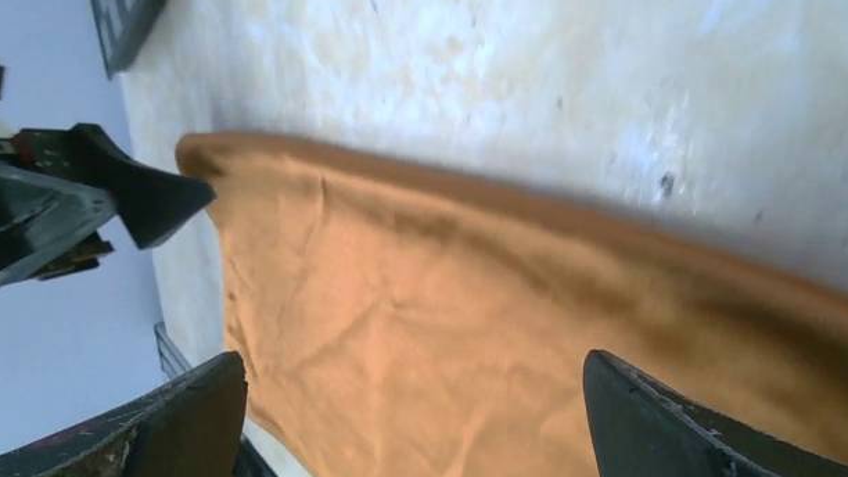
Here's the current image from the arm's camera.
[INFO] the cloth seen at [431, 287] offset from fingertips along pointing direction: 8.7 centimetres.
